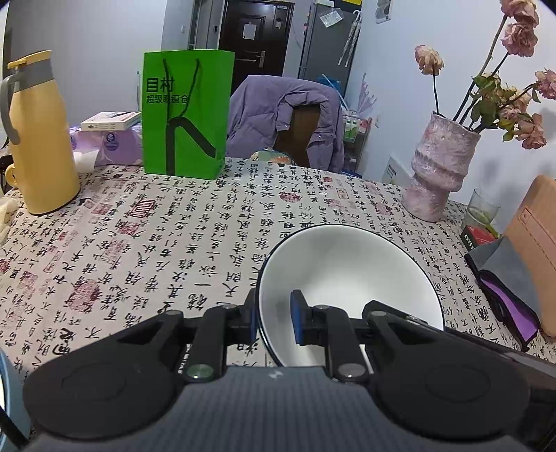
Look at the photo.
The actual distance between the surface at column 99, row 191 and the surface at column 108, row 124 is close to 16.0 cm.
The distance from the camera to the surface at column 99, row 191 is 44.9 cm.
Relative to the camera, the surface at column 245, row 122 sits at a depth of 109.0 cm.
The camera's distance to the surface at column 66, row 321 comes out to 22.9 cm.
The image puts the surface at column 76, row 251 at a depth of 31.9 cm.
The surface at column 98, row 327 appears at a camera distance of 23.9 cm.
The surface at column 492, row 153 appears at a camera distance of 63.0 cm.
